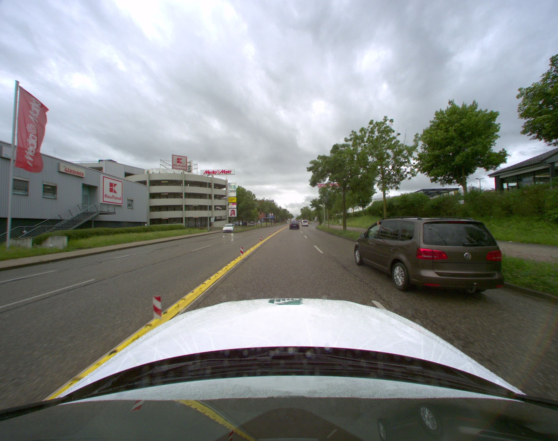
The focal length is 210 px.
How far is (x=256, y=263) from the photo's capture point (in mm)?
7486

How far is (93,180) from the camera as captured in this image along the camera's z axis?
94.4 ft

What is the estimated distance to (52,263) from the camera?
10.3 m

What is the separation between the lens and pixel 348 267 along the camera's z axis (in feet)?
22.5

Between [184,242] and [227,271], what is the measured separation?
564 inches

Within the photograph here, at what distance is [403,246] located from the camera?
14.6 ft

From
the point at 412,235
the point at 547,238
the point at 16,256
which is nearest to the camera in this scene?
the point at 412,235

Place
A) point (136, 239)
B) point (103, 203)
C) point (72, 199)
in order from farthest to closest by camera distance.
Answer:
1. point (103, 203)
2. point (72, 199)
3. point (136, 239)

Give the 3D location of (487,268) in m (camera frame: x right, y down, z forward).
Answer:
(3.23, 0.77, 3.29)

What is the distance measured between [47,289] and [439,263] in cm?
898

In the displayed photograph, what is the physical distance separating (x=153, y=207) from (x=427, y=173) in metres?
55.3

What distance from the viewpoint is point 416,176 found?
13754 mm

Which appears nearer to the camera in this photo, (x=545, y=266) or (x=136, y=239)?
(x=545, y=266)

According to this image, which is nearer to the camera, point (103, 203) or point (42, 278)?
point (42, 278)

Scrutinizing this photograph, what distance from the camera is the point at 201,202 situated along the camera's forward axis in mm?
51357

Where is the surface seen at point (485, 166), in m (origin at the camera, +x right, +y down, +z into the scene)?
(20.00, -5.19, 20.63)

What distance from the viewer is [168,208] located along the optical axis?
51.2m

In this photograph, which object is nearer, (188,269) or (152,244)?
(188,269)

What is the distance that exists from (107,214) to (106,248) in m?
21.3

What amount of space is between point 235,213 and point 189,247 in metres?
47.4

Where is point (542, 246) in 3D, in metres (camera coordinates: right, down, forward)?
(10.78, 1.12, 8.68)

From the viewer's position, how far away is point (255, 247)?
12118 millimetres

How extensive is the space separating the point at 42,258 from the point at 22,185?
1843 cm
